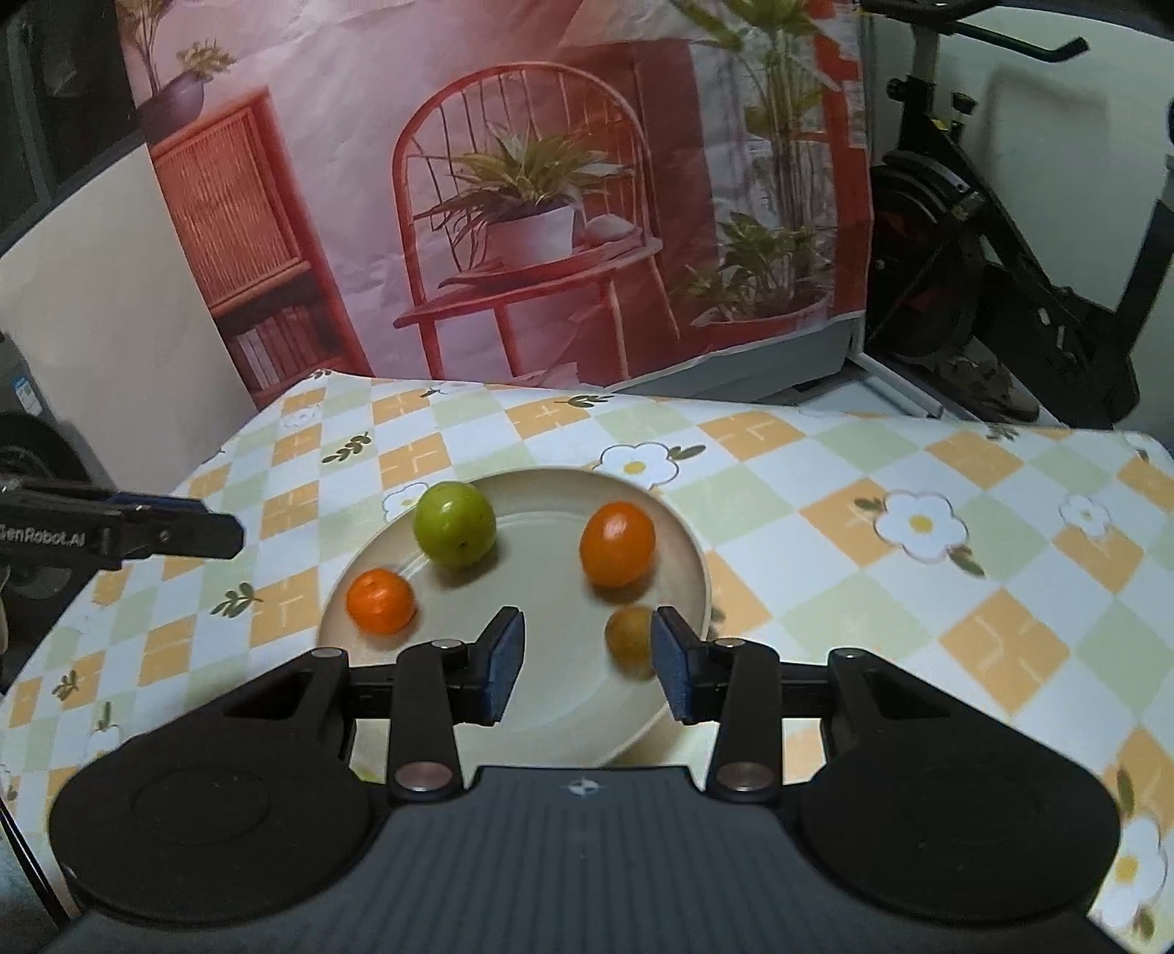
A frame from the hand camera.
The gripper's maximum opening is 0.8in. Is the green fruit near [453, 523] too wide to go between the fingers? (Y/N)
Y
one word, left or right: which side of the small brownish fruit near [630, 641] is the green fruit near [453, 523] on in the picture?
left
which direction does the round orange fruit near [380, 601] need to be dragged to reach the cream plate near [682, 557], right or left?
right
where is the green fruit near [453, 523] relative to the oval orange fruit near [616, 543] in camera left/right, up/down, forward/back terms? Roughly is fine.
left by 3in; up by 0in; forward by 1in
